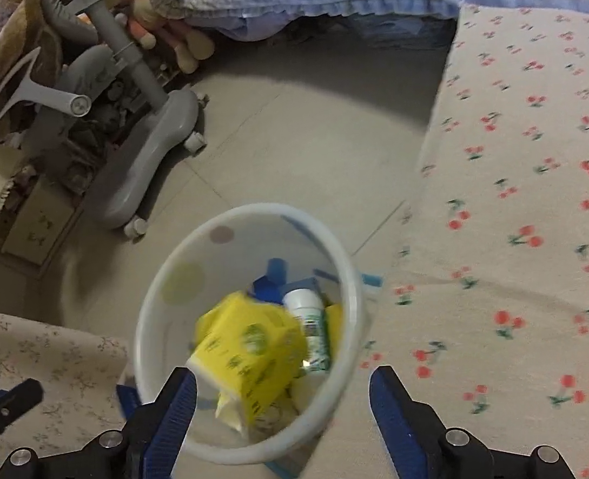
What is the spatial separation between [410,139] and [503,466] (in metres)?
0.639

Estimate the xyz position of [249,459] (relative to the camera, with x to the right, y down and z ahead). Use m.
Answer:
(-0.025, 0.123, 0.158)

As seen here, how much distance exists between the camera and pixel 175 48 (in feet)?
4.017

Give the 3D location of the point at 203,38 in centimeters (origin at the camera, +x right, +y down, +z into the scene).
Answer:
(-36.6, -86.1, 118.9)

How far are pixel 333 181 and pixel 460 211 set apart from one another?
499 millimetres

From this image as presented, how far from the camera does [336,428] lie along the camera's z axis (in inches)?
5.57

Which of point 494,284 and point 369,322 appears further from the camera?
point 369,322

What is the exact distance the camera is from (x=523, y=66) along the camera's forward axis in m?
0.185

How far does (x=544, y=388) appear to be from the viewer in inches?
3.88

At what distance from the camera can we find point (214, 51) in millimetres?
1275

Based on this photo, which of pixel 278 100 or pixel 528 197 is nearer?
pixel 528 197

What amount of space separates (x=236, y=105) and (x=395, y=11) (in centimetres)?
67.3

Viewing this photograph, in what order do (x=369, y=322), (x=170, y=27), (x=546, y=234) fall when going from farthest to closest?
(x=170, y=27)
(x=369, y=322)
(x=546, y=234)

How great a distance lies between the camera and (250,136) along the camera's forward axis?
888 mm

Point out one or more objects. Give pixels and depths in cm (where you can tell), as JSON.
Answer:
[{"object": "small white bottle", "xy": [309, 319]}, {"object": "cherry-print covered table", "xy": [553, 259], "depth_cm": 12.2}]

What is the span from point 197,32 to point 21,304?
56.12 inches

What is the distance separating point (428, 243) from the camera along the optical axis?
0.167 m

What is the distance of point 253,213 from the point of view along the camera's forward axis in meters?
0.251
